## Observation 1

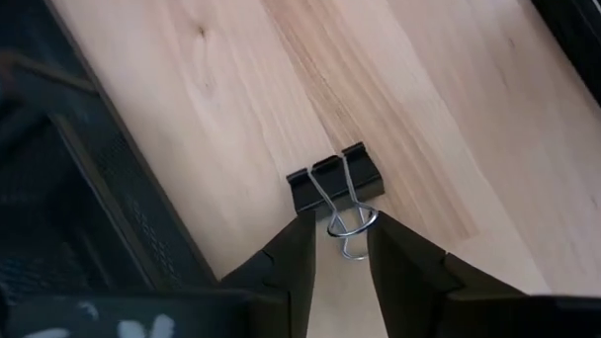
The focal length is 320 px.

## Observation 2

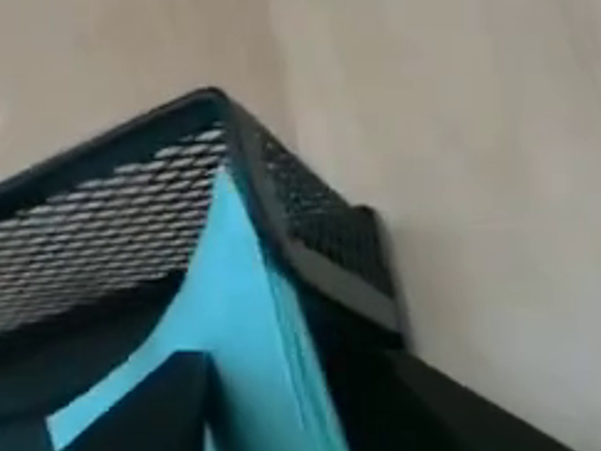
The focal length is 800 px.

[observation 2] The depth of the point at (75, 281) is 5.3 inches.
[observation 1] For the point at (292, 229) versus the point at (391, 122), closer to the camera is the point at (292, 229).
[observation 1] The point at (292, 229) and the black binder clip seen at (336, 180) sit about 1.5 inches from each other.
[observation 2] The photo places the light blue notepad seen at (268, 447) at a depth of 3.5 inches.
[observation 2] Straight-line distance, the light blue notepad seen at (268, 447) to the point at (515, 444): 1.0 inches.
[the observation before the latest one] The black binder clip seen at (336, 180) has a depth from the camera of 4.7 inches.
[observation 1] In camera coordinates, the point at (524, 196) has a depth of 4.5 inches.
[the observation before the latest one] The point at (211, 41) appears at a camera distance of 5.6 inches.
